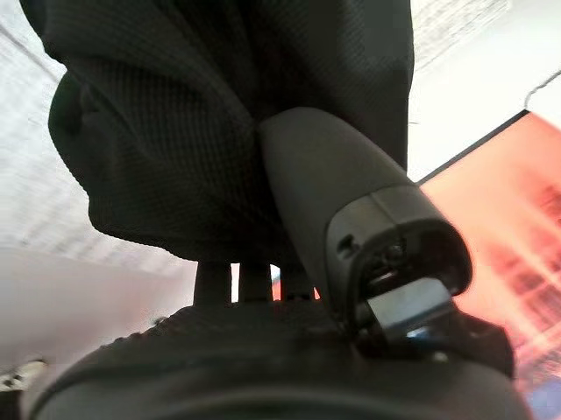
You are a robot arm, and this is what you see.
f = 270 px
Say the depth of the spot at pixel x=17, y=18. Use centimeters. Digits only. 54.8
